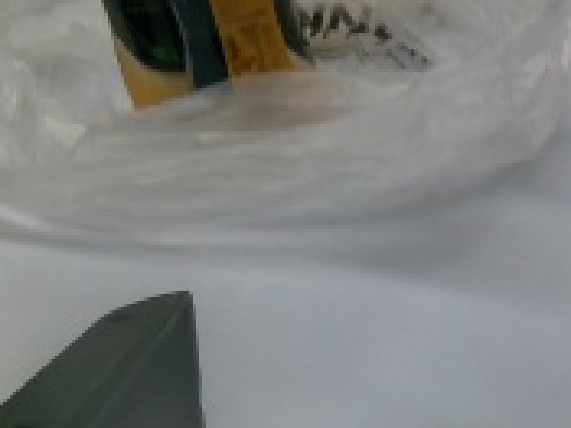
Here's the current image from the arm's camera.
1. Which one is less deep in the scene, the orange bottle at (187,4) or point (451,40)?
the orange bottle at (187,4)
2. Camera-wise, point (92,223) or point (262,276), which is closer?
point (262,276)
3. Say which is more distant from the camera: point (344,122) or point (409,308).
point (344,122)
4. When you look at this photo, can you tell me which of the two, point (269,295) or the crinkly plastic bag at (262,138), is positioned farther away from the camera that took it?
the crinkly plastic bag at (262,138)
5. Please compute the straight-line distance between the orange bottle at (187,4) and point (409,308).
15.0 cm
